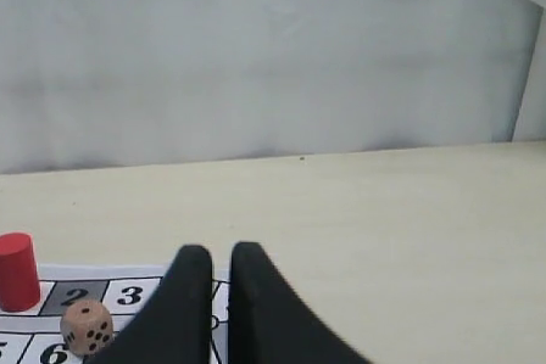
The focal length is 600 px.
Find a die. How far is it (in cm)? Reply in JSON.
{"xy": [87, 320], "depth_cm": 41.9}
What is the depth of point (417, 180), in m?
0.665
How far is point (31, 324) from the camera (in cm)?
46.5
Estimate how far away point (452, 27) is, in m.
0.697
